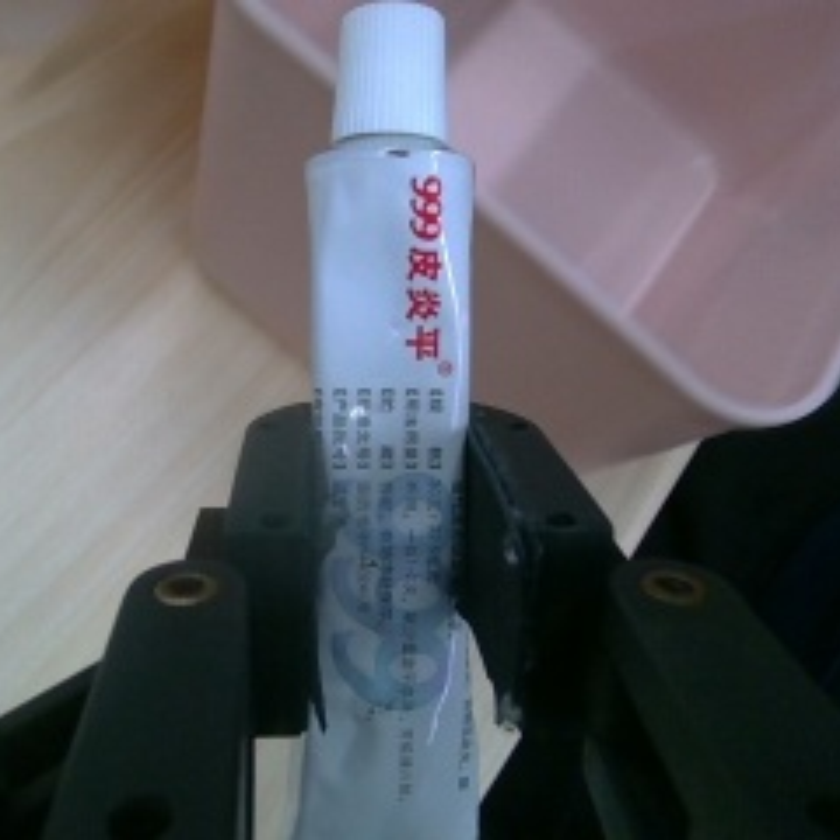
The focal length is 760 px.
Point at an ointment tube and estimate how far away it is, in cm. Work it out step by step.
Location: (386, 376)
Opposite edges: (313, 420), (467, 420)
Span in pixels = 467 - 313 = 154 px
Actual span: about 2.0 cm
Depth = focal length * actual span / span in pixels = 760 * 2.0 / 154 = 9.9 cm
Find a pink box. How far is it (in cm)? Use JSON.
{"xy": [694, 194], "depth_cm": 32.9}
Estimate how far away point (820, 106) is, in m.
0.282
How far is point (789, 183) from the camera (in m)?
0.273
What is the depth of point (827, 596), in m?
0.338
